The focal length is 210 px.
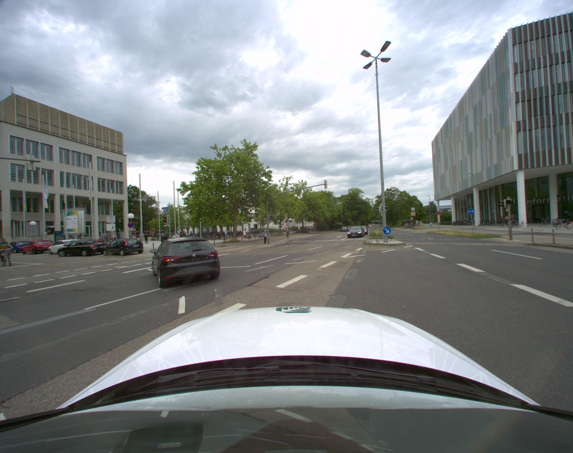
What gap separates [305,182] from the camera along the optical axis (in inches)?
2015

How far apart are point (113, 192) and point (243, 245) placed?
40354 millimetres

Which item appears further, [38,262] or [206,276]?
[38,262]

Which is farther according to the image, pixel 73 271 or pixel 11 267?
pixel 11 267

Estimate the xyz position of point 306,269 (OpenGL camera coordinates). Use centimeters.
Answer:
(60, -163, -808)

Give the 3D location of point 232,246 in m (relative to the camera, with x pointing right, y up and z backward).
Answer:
(-6.21, -2.21, -22.80)

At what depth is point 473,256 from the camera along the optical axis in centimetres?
972

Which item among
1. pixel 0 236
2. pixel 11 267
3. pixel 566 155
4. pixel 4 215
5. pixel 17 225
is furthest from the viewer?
pixel 0 236

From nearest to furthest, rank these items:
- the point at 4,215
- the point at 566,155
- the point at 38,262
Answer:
the point at 38,262 → the point at 566,155 → the point at 4,215

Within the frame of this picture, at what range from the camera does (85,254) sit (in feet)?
65.0

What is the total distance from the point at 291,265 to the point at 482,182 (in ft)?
159

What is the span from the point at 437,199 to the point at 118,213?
10930cm

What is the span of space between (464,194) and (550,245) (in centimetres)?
5714

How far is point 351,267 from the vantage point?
793cm

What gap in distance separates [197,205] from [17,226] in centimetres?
4149

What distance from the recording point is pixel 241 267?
916 cm

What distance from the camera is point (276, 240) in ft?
94.1

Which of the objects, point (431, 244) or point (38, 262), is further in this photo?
point (38, 262)

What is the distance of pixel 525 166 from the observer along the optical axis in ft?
98.0

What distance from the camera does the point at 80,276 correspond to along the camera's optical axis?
9343 mm

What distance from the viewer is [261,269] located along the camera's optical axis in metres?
8.46

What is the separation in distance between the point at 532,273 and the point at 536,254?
5464mm

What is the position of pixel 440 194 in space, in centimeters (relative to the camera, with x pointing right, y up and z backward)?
(4626, 933, -6592)
